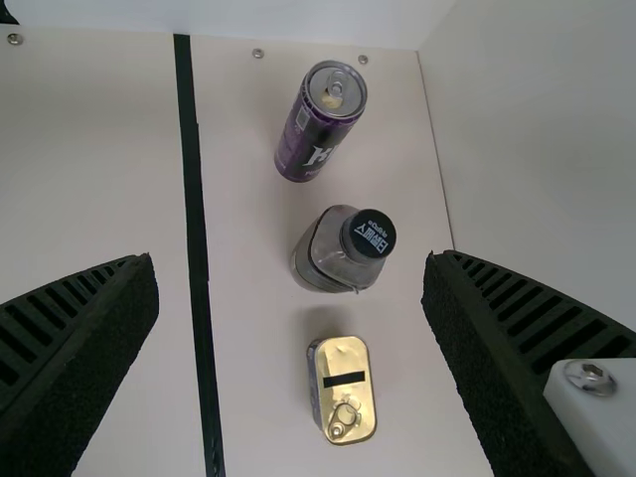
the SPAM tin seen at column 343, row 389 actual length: 4 inches
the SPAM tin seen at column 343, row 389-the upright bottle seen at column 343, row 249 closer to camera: the upright bottle
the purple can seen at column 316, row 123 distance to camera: 13 inches
